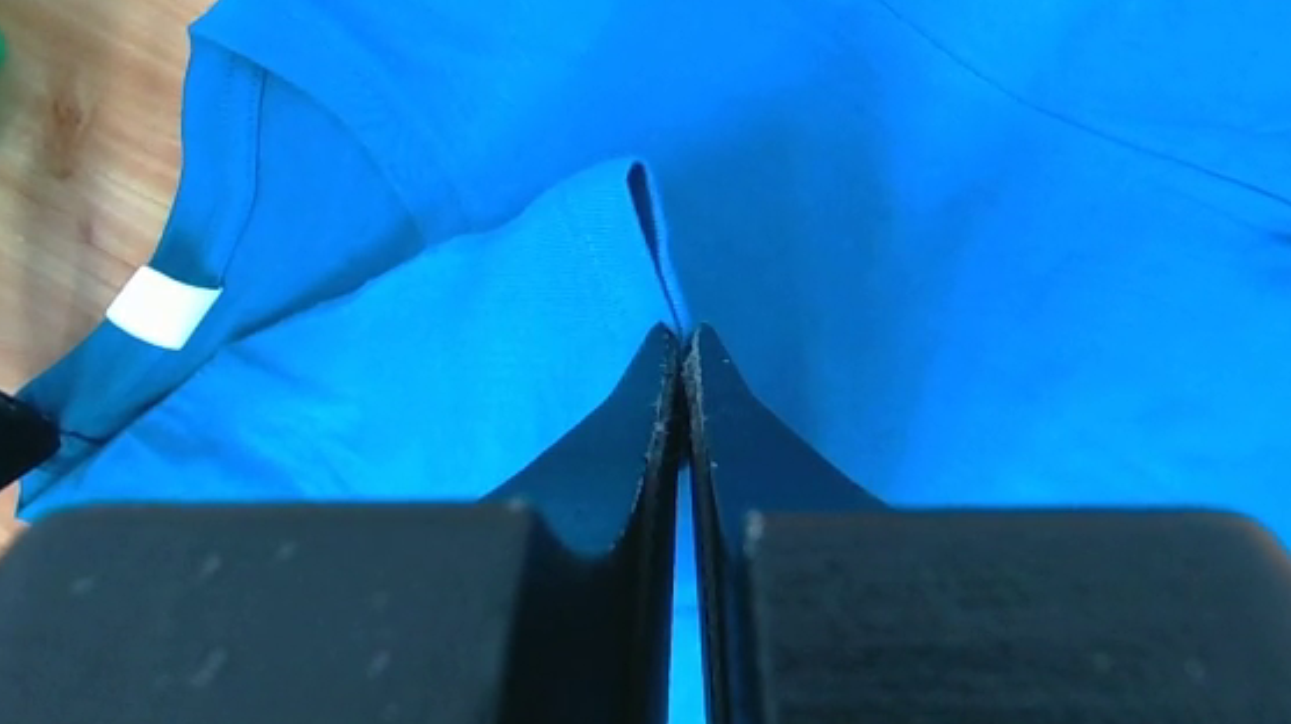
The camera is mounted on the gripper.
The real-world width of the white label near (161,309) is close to 2.3 centimeters.
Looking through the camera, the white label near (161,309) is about 26.2 centimeters away.
